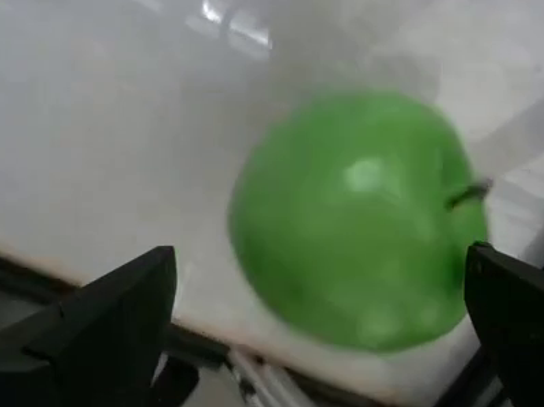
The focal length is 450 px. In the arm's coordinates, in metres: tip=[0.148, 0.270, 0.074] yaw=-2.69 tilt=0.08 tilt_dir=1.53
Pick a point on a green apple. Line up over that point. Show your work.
Green apple: at (351, 217)
Spot straight below the gripper: (330, 265)
Error right in the picture: about 0.004 m
Error up in the picture: about 0.011 m
Picture right, in the arm's axes = (cos(yaw), sin(yaw)) = (cos(-2.69), sin(-2.69)) = (-0.900, -0.436)
Picture up, in the arm's axes = (-sin(yaw), cos(yaw)) = (0.436, -0.900)
Move = error right * picture right + error up * picture up = 0.004 * (-0.900, -0.436) + 0.011 * (0.436, -0.900) = (0.001, -0.012) m
Target = tip + move = (0.148, 0.270) + (0.001, -0.012) = (0.149, 0.258) m
Length of the move = sqrt(0.001^2 + (-0.012)^2) = 0.012 m
Already lined up (within 0.02 m)? 0.012 < 0.02, so yes
